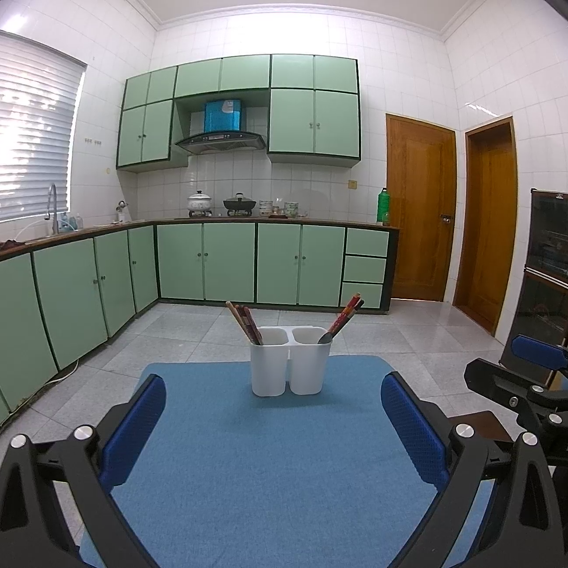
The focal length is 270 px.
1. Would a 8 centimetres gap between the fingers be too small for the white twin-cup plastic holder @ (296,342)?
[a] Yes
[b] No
[a] Yes
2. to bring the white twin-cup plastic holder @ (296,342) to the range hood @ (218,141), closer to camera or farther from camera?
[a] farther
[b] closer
[a] farther
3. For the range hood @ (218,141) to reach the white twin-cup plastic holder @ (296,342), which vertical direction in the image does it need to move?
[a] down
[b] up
[a] down
